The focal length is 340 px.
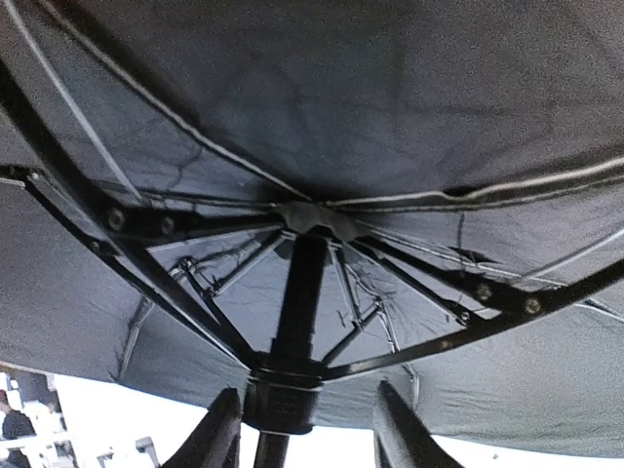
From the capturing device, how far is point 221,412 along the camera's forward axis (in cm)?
7.6

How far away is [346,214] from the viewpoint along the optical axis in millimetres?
119

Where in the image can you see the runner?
(282, 400)

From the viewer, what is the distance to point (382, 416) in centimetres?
8.2
